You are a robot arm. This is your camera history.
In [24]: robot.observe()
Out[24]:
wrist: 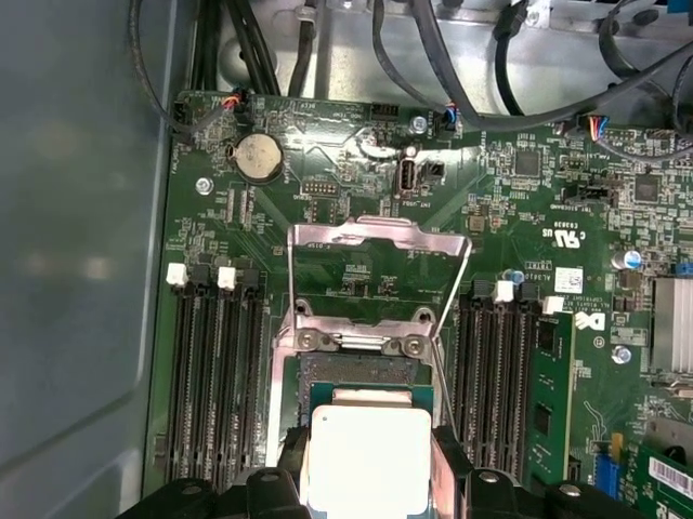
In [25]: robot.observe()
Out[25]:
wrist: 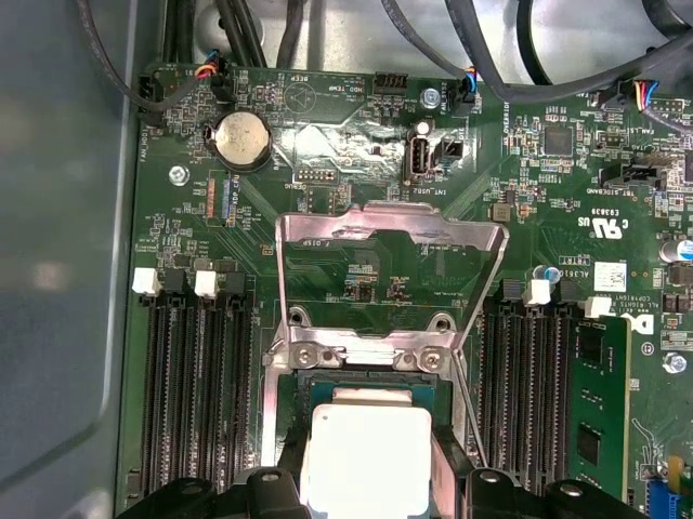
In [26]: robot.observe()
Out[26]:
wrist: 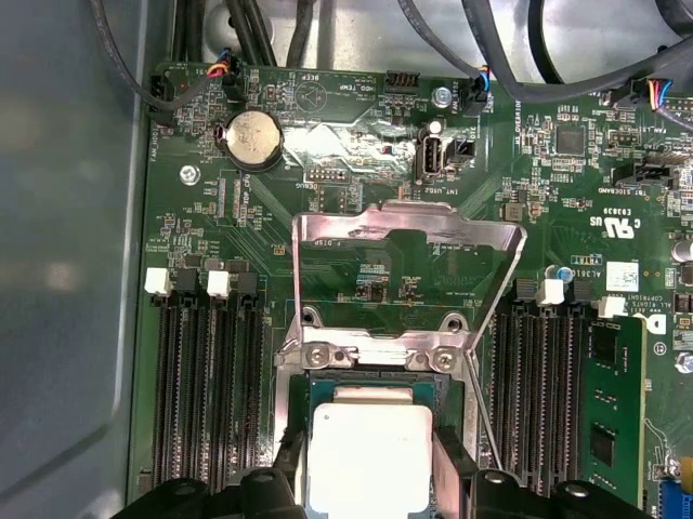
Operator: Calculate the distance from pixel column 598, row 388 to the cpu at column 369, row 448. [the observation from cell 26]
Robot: 8.4 centimetres
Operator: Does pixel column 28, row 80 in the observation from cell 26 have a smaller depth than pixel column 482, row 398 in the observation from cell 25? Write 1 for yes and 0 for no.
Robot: 1
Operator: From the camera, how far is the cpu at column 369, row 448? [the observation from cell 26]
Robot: 14.7 centimetres
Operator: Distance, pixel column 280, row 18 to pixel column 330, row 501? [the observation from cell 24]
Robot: 21.7 centimetres
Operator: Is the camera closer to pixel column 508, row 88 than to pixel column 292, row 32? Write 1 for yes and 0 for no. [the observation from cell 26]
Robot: 1
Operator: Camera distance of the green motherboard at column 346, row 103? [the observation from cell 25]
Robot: 16.6 centimetres
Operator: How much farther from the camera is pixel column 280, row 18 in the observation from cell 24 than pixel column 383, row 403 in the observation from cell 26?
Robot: 6.3 centimetres
